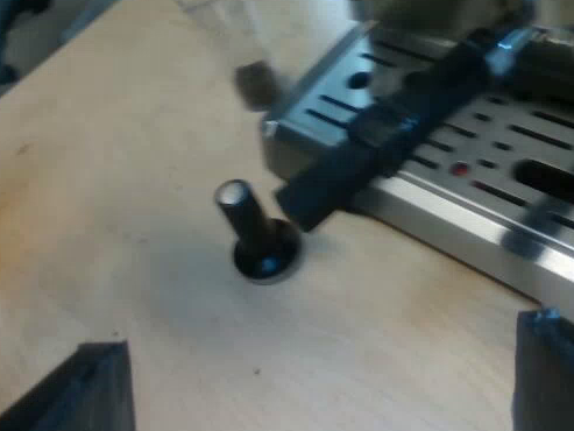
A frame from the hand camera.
The tamper located at column 255, row 235 appears at a camera distance of 18.6 in.
A string stretched from the tamper located at column 255, row 235 to point column 97, row 62 would measure 14.2 in.
As for point column 97, row 62 and point column 97, row 221, the farther away is point column 97, row 62.
In this image, the depth of point column 45, row 146 is roughly 26.6 in.
The camera is separated from point column 458, row 240 by 16.4 in.
The camera sees point column 25, row 281 at a depth of 22.4 in.
